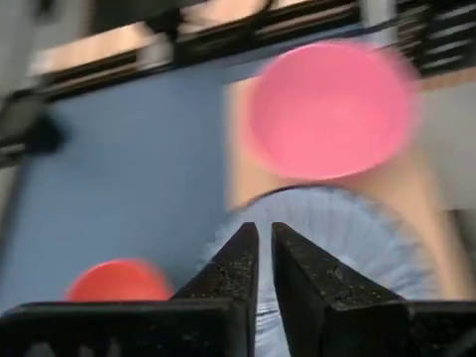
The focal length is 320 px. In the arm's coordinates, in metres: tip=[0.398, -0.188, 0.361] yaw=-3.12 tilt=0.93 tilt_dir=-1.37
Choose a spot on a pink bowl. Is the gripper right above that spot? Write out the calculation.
Pink bowl: pixel (328, 109)
Going straight down, the gripper lands at: (307, 343)
Error right in the picture ~ 0.054 m
Error up in the picture ~ 0.203 m
Picture right, in the arm's axes = (cos(yaw), sin(yaw)) = (cos(-3.12), sin(-3.12)) = (-1.000, -0.022)
Picture up, in the arm's axes = (-sin(yaw), cos(yaw)) = (0.022, -1.000)
Move = error right * picture right + error up * picture up = 0.054 * (-1.000, -0.022) + 0.203 * (0.022, -1.000) = (-0.050, -0.204) m
New position = tip + move = (0.398, -0.188) + (-0.050, -0.204) = (0.348, -0.392) m
Distance to move = sqrt((-0.050)**2 + (-0.204)**2) = 0.210 m
Lined up (within 0.02 m)? 0.210 >= 0.02, so no
